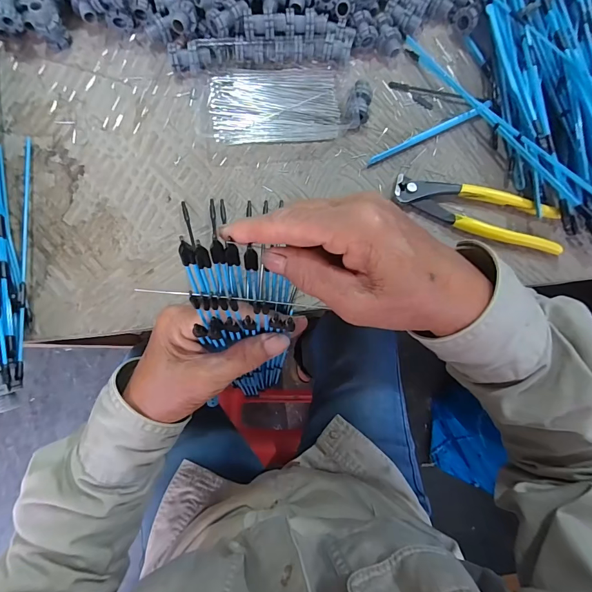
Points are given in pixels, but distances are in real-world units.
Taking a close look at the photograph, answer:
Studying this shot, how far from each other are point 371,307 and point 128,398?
17.0 centimetres

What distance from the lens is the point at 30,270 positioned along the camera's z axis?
1.039 ft

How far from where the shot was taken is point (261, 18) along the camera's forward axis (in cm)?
32.7

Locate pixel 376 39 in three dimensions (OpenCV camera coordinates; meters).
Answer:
(0.080, -0.253, 0.362)

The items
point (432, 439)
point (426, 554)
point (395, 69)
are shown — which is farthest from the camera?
point (432, 439)

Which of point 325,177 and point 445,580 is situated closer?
point 445,580

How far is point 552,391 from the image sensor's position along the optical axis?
212mm

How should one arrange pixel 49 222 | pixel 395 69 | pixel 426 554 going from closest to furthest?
pixel 426 554 → pixel 49 222 → pixel 395 69

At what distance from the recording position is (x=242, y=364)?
0.237m

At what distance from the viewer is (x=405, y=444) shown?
50.8cm

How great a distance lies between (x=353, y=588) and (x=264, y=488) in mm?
229

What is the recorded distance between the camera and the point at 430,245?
183mm

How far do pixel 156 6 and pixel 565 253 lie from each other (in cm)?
45.5

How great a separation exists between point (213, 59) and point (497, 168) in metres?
0.297

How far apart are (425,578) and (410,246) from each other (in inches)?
7.59

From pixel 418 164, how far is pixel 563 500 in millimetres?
292

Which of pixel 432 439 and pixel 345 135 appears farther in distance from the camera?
pixel 432 439

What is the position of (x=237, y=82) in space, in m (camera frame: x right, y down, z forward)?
(-0.057, -0.209, 0.359)

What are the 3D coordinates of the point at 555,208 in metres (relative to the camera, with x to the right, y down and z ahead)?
(0.247, -0.083, 0.350)

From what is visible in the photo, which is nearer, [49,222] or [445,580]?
[445,580]

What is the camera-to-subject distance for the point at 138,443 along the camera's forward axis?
0.240 m

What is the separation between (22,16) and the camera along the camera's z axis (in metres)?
0.330

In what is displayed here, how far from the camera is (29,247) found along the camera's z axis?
1.047 feet
